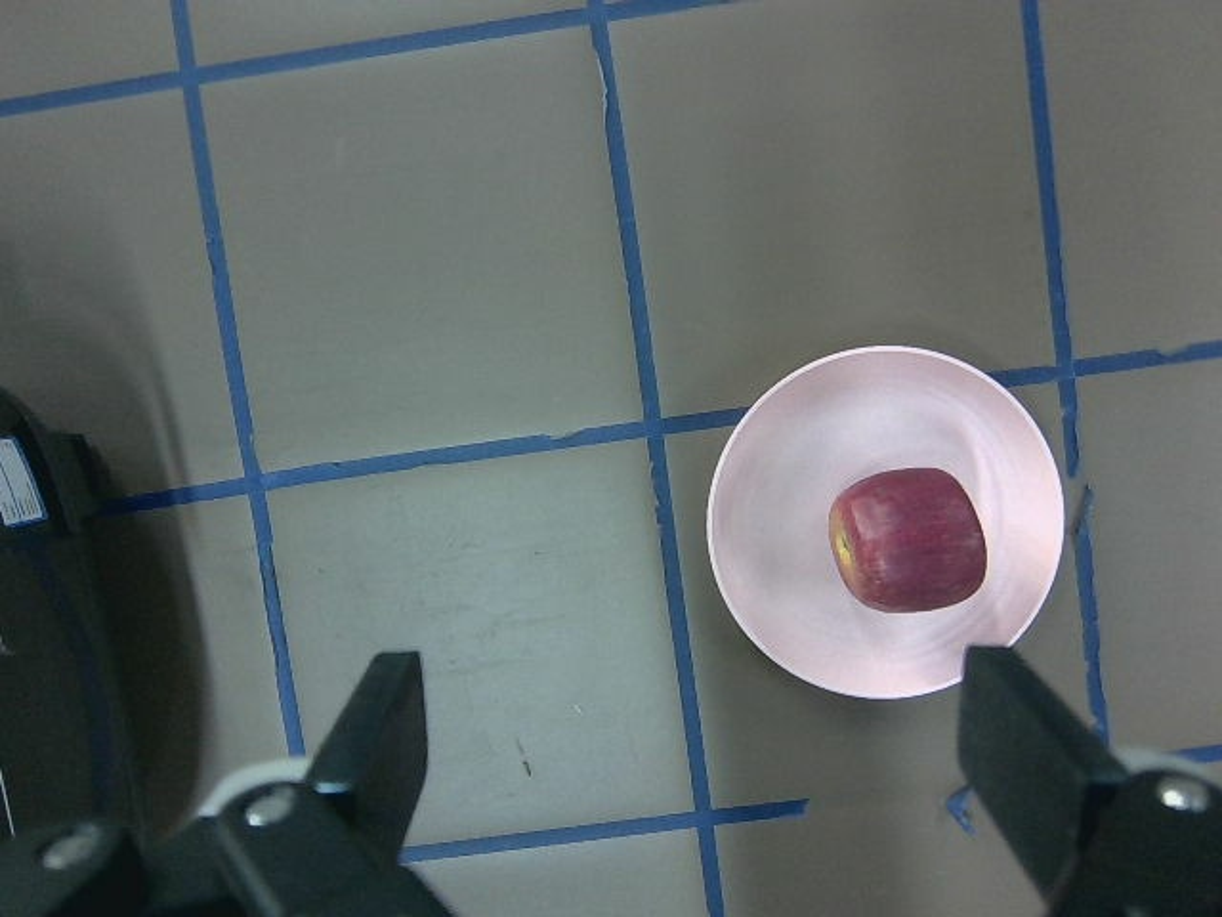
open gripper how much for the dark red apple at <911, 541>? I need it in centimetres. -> roughly 7.5 cm
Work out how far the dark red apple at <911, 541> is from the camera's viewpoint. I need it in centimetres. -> roughly 44.3 cm
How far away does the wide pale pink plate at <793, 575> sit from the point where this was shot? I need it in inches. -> roughly 20.4 in
